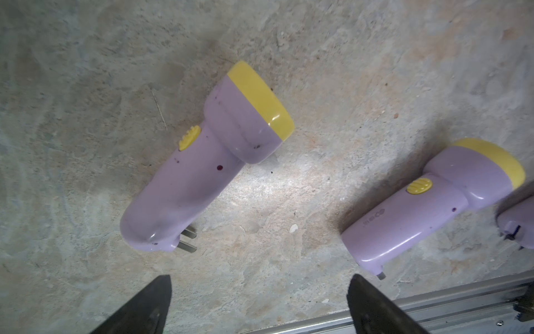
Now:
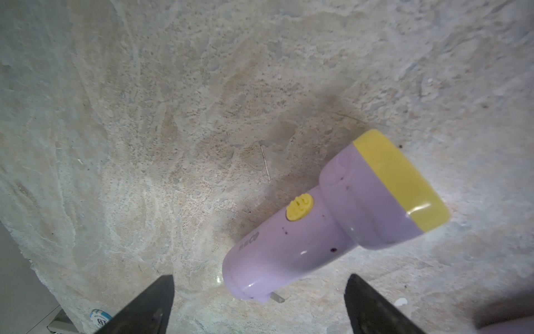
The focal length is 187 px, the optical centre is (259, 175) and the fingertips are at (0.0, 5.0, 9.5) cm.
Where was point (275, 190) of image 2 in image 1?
[173, 137]
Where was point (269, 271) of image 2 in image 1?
[168, 207]
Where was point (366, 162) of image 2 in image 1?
[235, 84]
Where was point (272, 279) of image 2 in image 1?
[171, 212]
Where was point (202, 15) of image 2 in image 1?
out of view
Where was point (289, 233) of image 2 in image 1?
[181, 161]
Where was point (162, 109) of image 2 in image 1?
[12, 39]
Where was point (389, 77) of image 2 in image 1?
[254, 27]
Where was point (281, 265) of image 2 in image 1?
[179, 197]
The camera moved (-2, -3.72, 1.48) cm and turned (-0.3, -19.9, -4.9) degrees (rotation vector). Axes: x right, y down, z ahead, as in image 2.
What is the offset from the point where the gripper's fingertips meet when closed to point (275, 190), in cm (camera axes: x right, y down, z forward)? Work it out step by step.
In image 1: (173, 137)
Lens distortion: small
Without the rotation = (173, 137) rotated by (0.3, 19.9, 4.9) degrees = (246, 135)
Disparity in y = 135 - 190 = -55 px
Pixels from centre = 135 - 175 = -40 px
Depth = (focal length * move down - pixels from centre * move ahead) / disparity = (187 * (-3.72) - (-40) * 1.48) / (-55) = (-695.64 - (-59.2)) / (-55) = -636.44 / (-55) = 11.6 cm
Right of the camera = (x - centre x) * depth / focal length = (275 - 259) * 11.6 / 187 = 1.0 cm
Down from the camera = (y - centre y) * depth / focal length = (190 - 175) * 11.6 / 187 = 0.9 cm
Offset = (right, down, depth) - fingertips = (1.0, 0.9, 11.6) - (0.0, 5.0, 9.5) = (1.0, -4.1, 2.1) cm
If I closed now, would that point be between the fingertips? no
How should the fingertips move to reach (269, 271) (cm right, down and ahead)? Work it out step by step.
In image 1: (168, 207)
Lens distortion: small
Without the rotation = (168, 207) rotated by (0.3, 19.9, 4.9) degrees = (237, 198)
Disparity in y = 198 - 271 = -73 px
Pixels from centre = 198 - 175 = 23 px
Depth = (focal length * move down - pixels from centre * move ahead) / disparity = (187 * (-3.72) - 23 * 1.48) / (-73) = (-695.64 - 34.04) / (-73) = -729.68 / (-73) = 10.0 cm
Right of the camera: about 0.5 cm
Down from the camera: about 4.8 cm
Offset = (right, down, depth) - fingertips = (0.5, 4.8, 10.0) - (0.0, 5.0, 9.5) = (0.5, -0.2, 0.5) cm
If I closed now, would that point be between the fingertips? maybe
